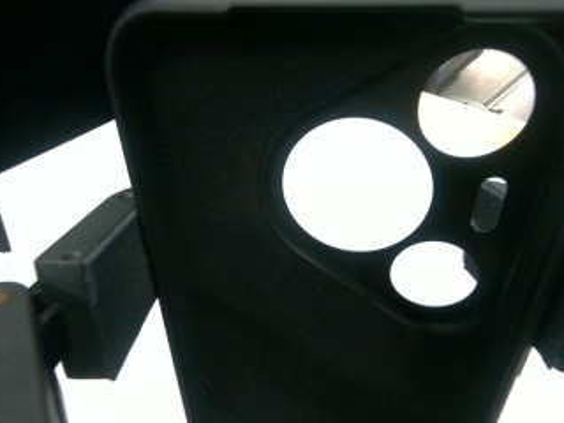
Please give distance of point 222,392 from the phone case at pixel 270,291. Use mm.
31
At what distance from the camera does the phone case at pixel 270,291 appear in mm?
75
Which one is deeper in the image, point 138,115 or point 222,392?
point 222,392
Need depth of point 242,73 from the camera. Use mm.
59
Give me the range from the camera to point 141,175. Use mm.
69
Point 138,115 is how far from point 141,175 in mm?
11
